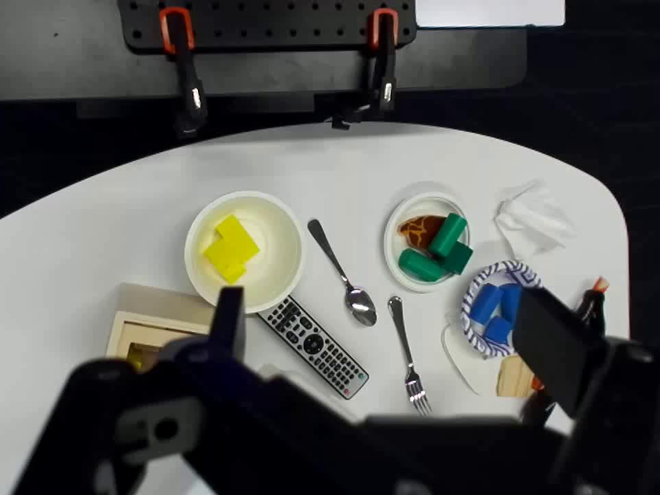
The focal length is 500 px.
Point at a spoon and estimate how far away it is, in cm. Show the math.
Pixel: (357, 300)
Opposite edges: (308, 222), (373, 324)
Apparent span = √((373 - 308)² + (324 - 222)²) = 121 px
Actual span ≈ 17.9 cm
Depth = focal length · actual span / apparent span = 500 · 17.9 / 121 = 74.0 cm
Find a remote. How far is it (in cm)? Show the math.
Pixel: (287, 318)
Opposite edges: (302, 357), (327, 332)
Apparent span = √((327 - 302)² + (357 - 332)²) = 35 px
Actual span ≈ 4.9 cm
Depth = focal length · actual span / apparent span = 500 · 4.9 / 35 = 70.0 cm
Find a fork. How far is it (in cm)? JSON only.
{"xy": [419, 399], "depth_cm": 78.4}
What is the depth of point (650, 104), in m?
1.750
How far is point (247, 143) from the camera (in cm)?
66.5
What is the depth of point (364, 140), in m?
0.708
